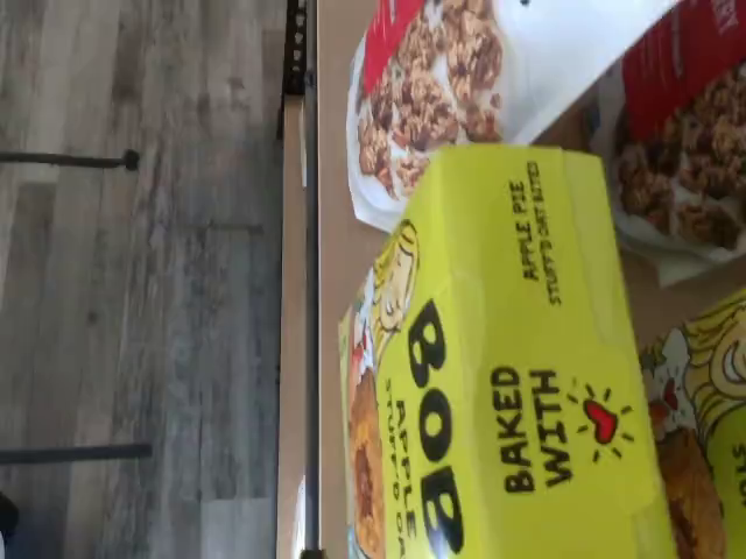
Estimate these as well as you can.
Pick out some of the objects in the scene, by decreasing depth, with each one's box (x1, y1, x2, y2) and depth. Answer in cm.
1. granola bag: [589, 0, 746, 266], 31.5 cm
2. granola bag: [346, 0, 676, 231], 26.4 cm
3. granola bag: [640, 291, 746, 559], 25.8 cm
4. yellow snack box: [340, 146, 675, 559], 16.1 cm

